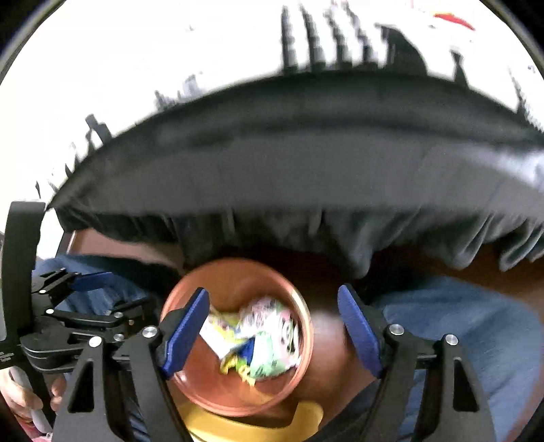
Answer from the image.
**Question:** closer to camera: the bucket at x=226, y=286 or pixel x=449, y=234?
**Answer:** Pixel x=449, y=234

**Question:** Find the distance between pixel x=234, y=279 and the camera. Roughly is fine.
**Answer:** 334mm

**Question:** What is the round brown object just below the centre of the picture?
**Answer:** An open bin holding crumpled wrappers

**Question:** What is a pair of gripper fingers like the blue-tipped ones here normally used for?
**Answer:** They are normally used to grasp and pick up objects.

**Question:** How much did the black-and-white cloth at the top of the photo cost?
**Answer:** I can't tell the cloth's price from a photo.

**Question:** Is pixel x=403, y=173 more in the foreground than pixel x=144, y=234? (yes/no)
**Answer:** Yes

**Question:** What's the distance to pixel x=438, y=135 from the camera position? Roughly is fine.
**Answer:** 98mm

